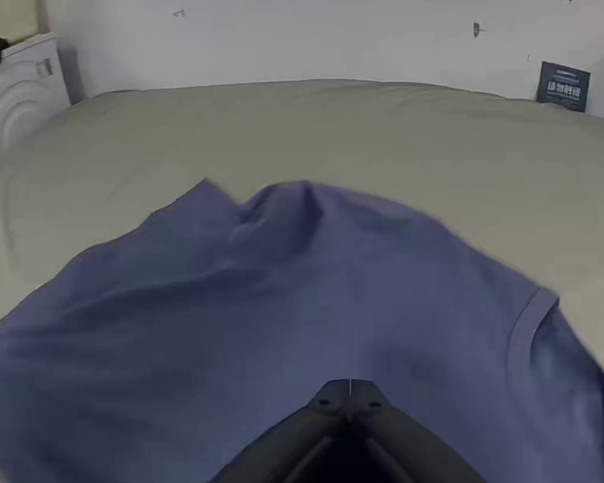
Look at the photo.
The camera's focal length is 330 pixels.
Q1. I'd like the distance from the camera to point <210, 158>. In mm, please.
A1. Estimated at 499 mm.

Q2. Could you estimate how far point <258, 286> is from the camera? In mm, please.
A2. 275 mm from the camera.

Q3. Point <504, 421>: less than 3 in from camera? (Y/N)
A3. N

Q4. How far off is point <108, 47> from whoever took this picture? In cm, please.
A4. About 110.1 cm.

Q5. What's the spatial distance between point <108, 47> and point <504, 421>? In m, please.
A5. 1.614 m or so.

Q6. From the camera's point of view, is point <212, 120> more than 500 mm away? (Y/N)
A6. Y

